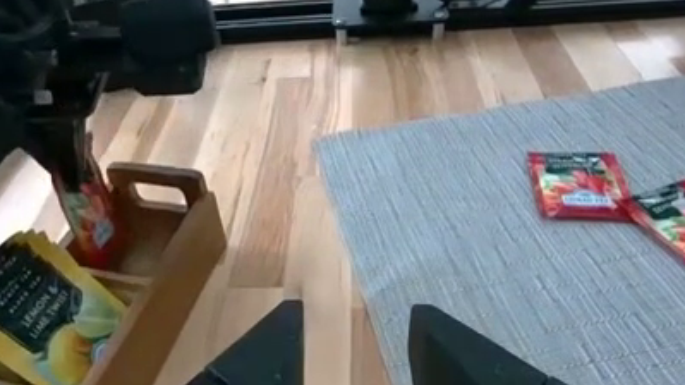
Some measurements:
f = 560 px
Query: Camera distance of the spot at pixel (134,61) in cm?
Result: 25.2
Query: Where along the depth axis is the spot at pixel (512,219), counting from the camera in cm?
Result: 39.9
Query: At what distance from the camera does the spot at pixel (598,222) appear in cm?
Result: 39.1
